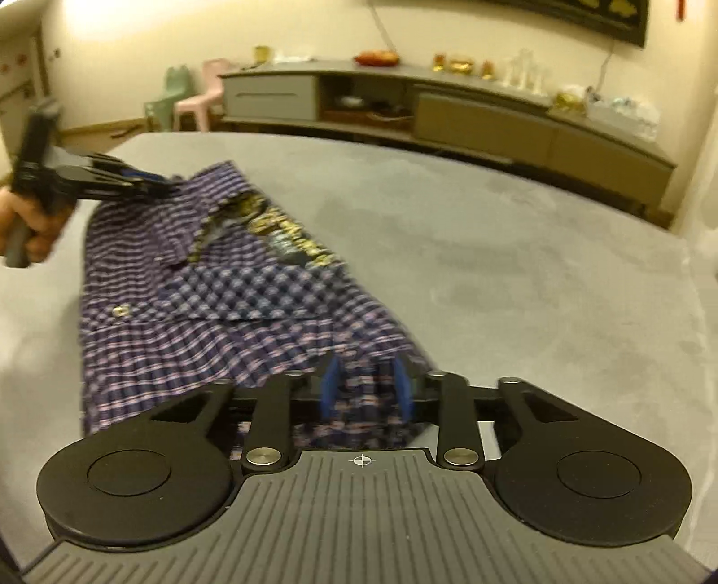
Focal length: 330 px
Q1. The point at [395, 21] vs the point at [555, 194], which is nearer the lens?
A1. point at [555, 194]

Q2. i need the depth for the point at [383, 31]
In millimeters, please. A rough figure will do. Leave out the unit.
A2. 1290

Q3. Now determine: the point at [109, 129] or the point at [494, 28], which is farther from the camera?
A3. point at [109, 129]

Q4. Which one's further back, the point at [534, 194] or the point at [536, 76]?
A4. point at [536, 76]

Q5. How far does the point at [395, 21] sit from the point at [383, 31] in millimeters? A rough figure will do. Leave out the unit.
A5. 83

